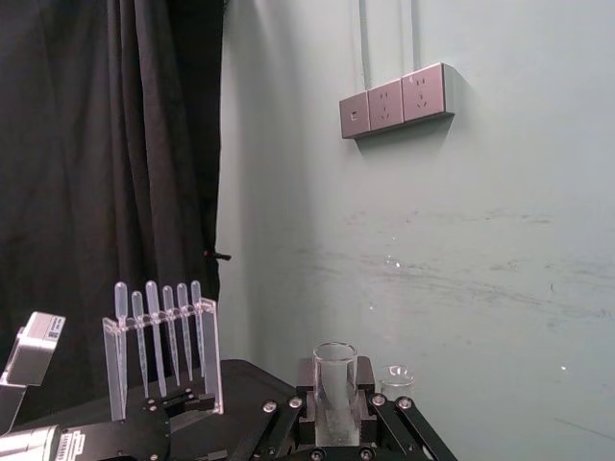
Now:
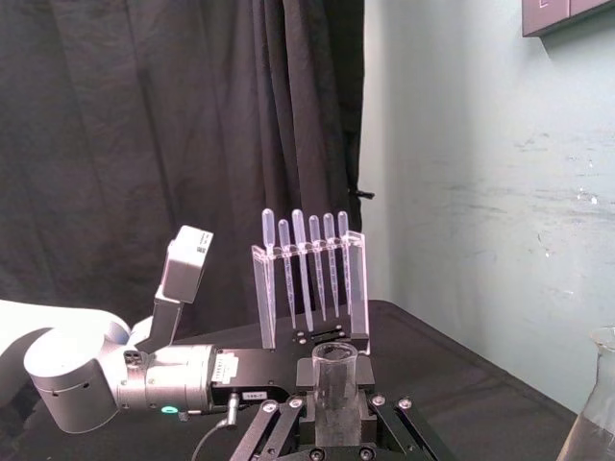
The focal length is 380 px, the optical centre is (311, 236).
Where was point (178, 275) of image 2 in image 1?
[27, 361]
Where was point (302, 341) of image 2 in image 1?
[152, 408]
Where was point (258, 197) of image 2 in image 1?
[109, 261]
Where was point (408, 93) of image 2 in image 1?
[260, 168]
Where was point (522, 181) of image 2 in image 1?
[350, 247]
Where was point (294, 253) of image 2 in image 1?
[147, 323]
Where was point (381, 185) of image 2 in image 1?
[237, 247]
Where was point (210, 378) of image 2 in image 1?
[54, 459]
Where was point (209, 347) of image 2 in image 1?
[53, 428]
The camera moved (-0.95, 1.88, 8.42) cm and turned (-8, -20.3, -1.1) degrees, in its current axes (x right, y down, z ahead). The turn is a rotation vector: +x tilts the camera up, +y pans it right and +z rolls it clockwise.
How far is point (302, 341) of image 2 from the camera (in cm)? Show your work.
In image 1: (152, 408)
Lens distortion: small
With the camera's turn undone = (152, 408) rotated by (8, 20.3, 1.1) degrees = (297, 335)
Disparity in y = 335 - 341 = -6 px, too small to triangulate
Depth ≈ 36.4 cm
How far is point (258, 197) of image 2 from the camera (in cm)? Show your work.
In image 1: (109, 261)
Lens distortion: small
With the camera's turn undone = (109, 261) rotated by (8, 20.3, 1.1) degrees = (260, 205)
Disparity in y = 205 - 197 = 8 px, too small to triangulate
Depth ≈ 111.5 cm
